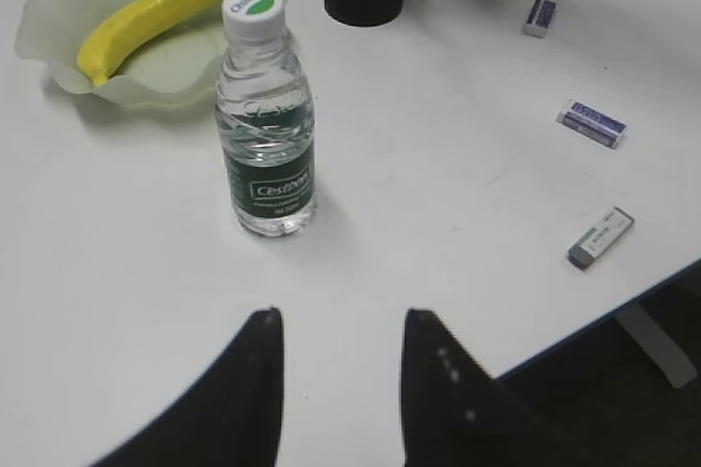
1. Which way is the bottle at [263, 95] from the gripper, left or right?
I'm going with left.
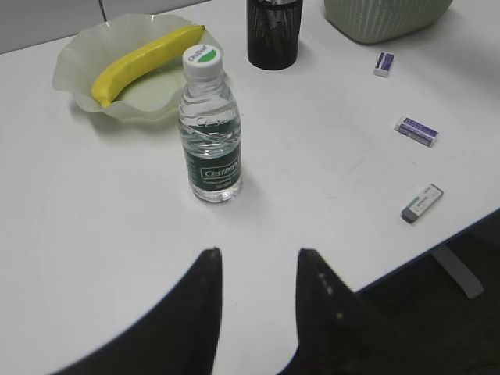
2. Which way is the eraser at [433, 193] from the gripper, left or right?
I'm going with right.
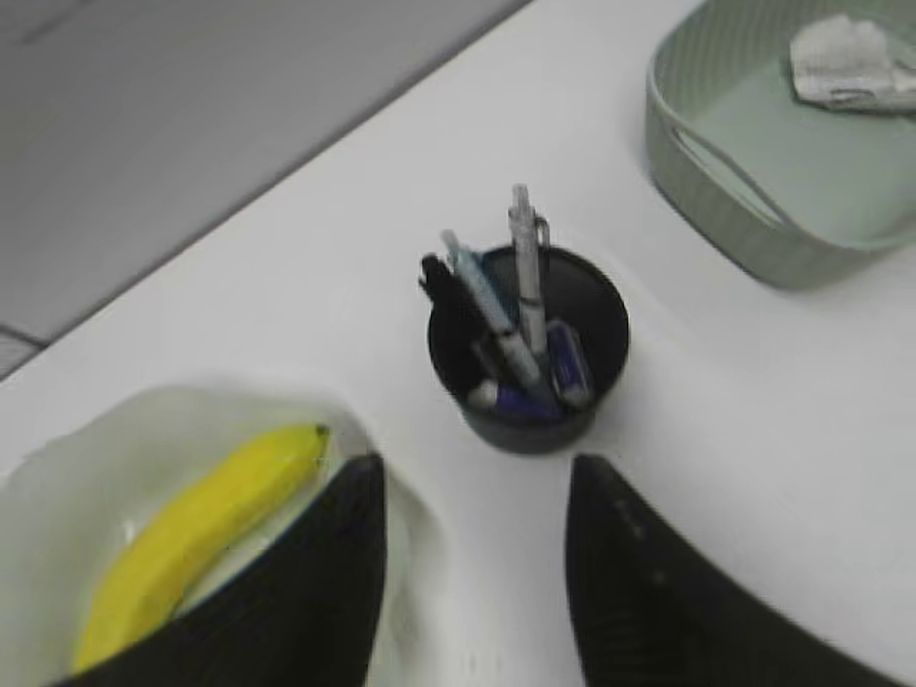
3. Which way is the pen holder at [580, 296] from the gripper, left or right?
I'm going with right.
